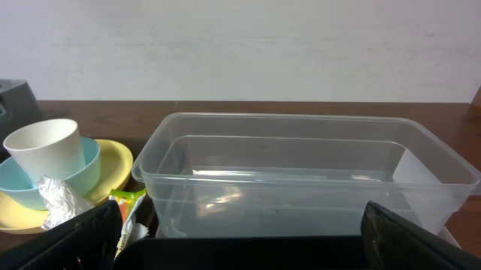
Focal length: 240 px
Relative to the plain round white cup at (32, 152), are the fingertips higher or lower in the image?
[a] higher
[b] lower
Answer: b
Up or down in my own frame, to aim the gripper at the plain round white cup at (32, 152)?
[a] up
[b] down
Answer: b
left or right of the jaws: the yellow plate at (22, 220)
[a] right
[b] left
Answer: b
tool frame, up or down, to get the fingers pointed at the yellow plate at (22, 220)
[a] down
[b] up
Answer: a
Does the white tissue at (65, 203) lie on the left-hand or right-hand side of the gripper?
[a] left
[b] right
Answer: a
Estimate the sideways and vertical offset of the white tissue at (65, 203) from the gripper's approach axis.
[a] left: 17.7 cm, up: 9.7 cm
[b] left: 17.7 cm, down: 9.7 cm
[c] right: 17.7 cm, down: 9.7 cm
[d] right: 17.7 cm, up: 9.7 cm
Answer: b
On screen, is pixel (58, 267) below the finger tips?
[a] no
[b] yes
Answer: b
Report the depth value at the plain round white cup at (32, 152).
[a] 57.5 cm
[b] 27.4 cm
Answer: b
